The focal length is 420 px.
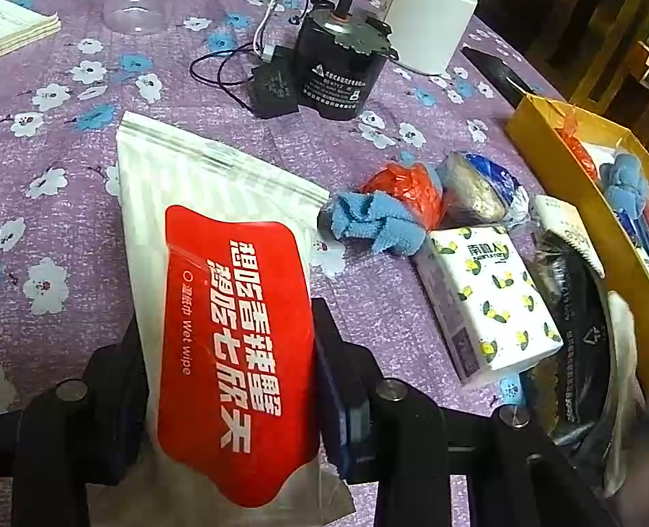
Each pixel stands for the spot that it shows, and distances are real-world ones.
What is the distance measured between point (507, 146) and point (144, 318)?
1.112ft

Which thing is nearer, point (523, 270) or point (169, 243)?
point (169, 243)

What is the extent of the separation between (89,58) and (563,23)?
233.7cm

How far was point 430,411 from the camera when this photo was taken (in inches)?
3.12

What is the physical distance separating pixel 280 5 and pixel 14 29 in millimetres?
248

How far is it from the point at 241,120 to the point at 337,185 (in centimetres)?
6.6

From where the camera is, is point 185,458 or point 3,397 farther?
point 3,397

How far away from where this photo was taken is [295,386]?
0.09 metres

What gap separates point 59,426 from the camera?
0.06m

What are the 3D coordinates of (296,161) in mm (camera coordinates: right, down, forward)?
(-14, -53, 215)

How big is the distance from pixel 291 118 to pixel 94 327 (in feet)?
0.54

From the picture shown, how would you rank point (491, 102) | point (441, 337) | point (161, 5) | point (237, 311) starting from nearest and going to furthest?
point (237, 311) < point (441, 337) < point (161, 5) < point (491, 102)

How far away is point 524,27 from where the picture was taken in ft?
7.65

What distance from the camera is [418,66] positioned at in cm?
35.3

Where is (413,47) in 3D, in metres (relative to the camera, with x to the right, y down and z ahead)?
(0.089, -0.187, 0.340)

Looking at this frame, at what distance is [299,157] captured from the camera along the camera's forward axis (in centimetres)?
21.9

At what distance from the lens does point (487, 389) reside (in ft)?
0.58

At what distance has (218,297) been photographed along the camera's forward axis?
0.10m

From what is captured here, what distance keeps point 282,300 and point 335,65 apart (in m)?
0.18

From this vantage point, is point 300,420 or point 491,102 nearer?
point 300,420

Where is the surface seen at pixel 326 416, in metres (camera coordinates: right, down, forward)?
(0.002, 0.033, 0.088)

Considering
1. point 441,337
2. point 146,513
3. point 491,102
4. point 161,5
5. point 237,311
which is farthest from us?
point 491,102

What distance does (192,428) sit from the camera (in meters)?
0.08
